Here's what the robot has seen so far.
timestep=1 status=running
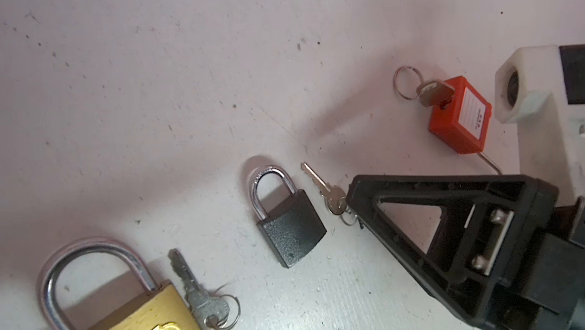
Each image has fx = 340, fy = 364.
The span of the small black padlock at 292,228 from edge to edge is 3.2 cm.
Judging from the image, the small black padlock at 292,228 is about 5.0 cm long.
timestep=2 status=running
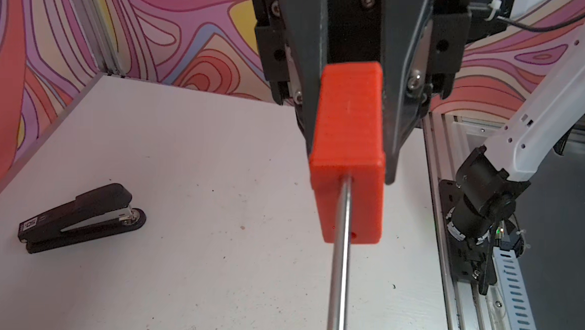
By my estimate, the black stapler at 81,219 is 47.5 cm from the camera.
